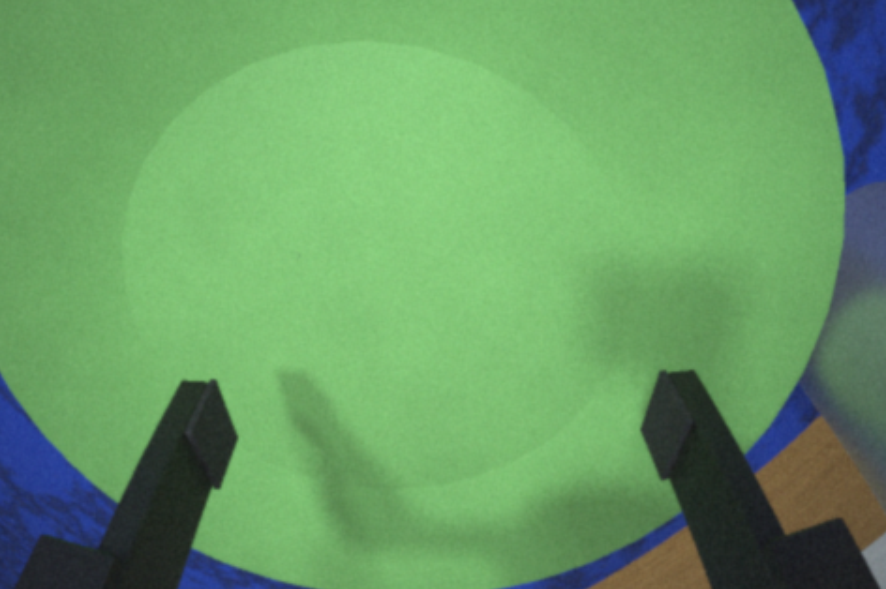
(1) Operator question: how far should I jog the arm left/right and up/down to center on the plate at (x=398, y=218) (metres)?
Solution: 0.009 m to the left, 0.033 m up
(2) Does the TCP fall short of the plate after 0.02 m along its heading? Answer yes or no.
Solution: yes
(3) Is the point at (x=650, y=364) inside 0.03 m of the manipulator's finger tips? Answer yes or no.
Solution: no
